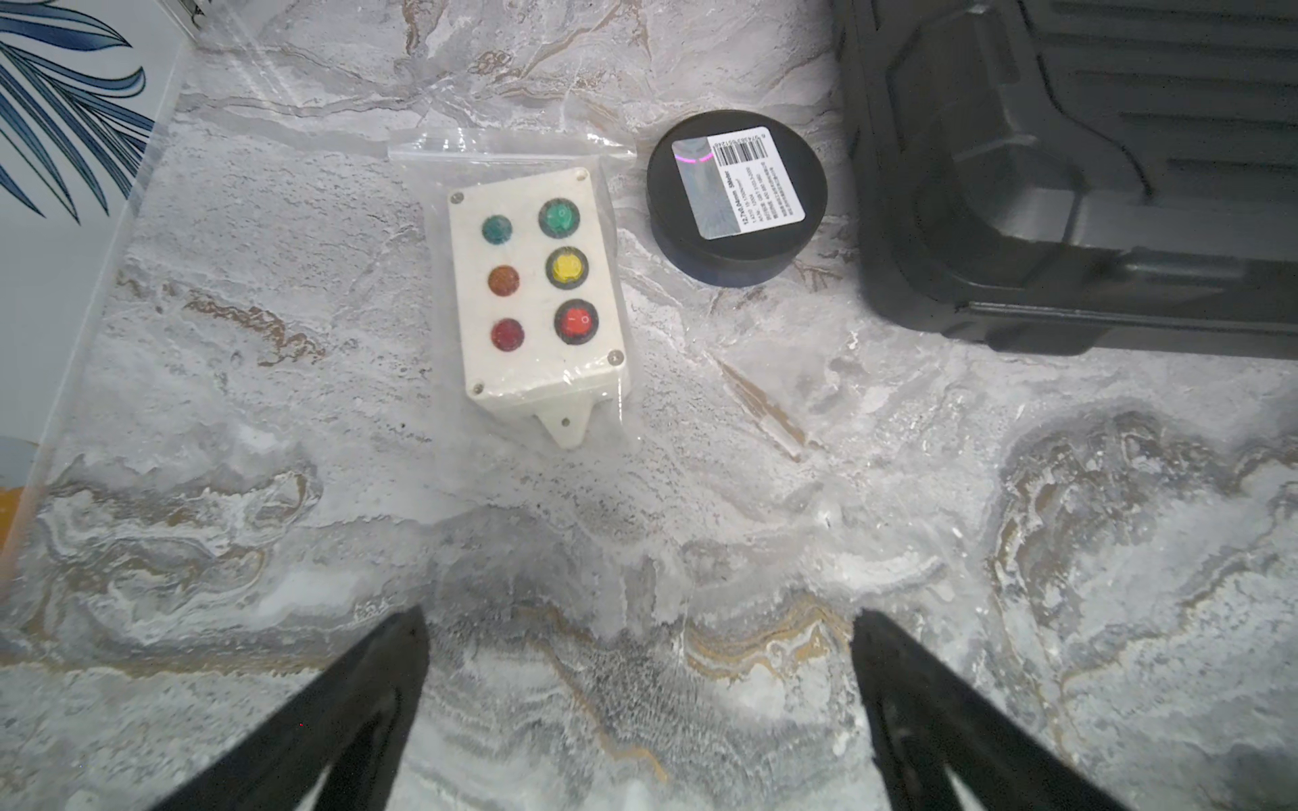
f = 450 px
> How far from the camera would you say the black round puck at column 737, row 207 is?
8.0 in from the camera.
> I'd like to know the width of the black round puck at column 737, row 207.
It measures about 3.2 in.
